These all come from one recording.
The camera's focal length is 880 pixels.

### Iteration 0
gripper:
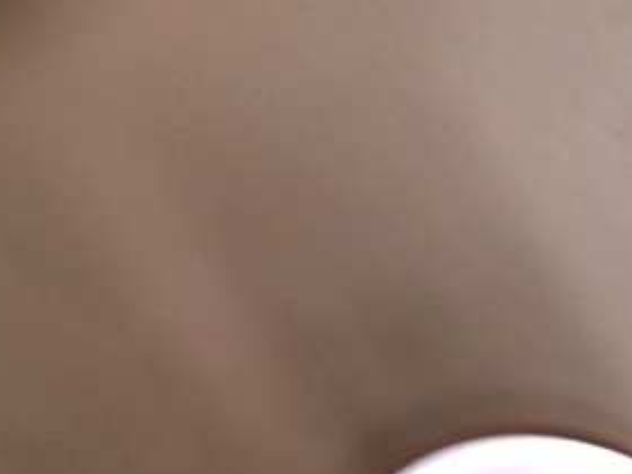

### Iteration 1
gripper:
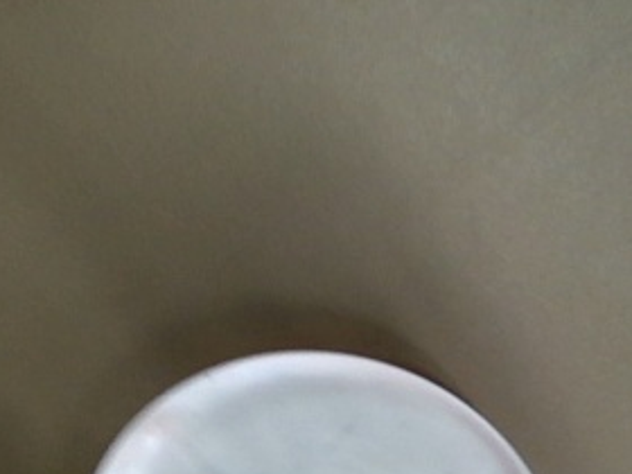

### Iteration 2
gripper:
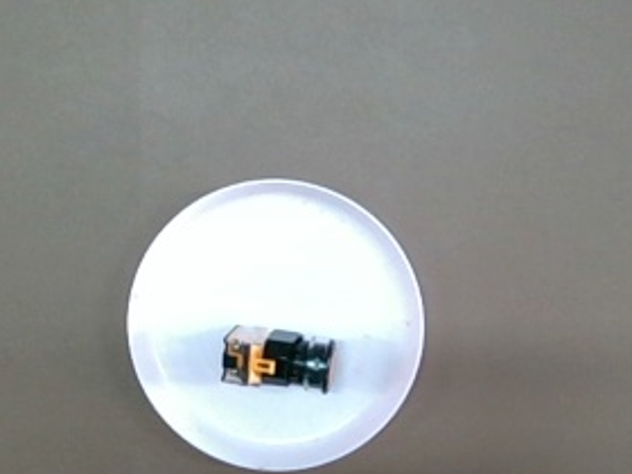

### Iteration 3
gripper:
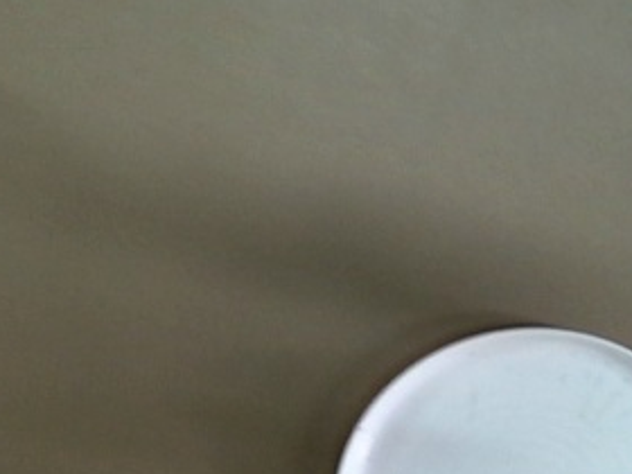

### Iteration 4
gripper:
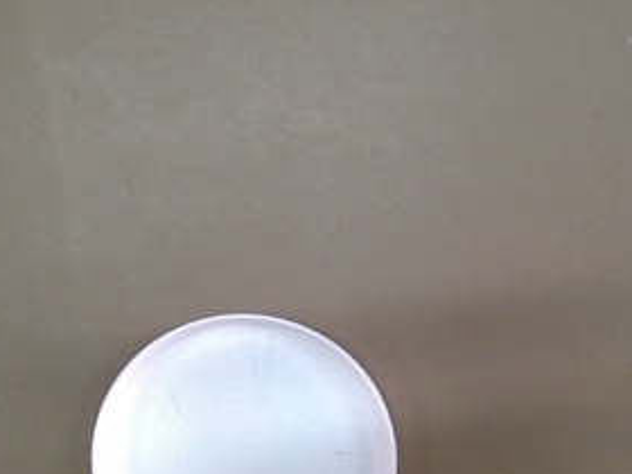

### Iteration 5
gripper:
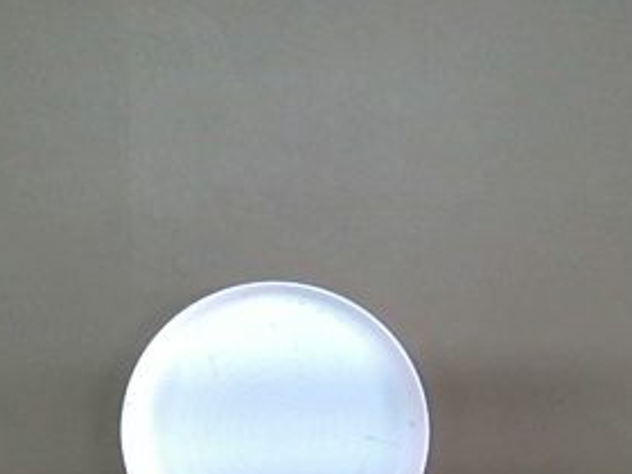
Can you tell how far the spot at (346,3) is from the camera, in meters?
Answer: 0.534 m
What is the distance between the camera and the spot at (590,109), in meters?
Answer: 0.532 m
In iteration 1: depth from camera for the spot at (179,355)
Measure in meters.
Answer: 0.336 m
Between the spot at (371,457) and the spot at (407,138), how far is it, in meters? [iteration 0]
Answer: 0.144 m
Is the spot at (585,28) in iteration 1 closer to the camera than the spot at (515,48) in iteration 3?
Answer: yes
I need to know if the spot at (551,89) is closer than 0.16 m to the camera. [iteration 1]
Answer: no
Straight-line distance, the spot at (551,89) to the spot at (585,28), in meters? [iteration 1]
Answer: 0.023 m
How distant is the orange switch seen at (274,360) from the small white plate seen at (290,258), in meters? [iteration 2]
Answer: 0.070 m
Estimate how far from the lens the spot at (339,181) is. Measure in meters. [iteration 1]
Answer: 0.324 m
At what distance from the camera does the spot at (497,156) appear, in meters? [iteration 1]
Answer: 0.317 m
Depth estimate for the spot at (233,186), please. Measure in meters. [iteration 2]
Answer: 0.541 m
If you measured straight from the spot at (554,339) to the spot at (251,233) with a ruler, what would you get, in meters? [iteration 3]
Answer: 0.149 m
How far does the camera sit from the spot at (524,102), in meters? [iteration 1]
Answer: 0.315 m
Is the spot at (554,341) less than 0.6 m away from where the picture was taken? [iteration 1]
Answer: yes
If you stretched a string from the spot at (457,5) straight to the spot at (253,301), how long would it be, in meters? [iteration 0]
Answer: 0.157 m
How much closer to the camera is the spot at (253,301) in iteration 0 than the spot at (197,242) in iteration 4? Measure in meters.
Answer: 0.126 m
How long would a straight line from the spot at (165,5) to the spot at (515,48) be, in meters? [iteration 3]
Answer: 0.156 m
